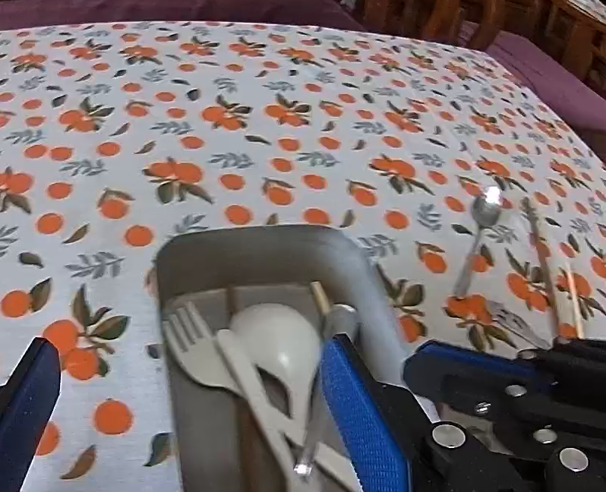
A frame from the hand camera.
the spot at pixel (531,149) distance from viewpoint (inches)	21.8
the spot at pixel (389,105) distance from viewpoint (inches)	21.1
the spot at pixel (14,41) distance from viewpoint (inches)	19.6
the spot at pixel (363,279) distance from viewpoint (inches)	10.9
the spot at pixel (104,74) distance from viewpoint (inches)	18.2
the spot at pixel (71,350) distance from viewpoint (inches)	9.5
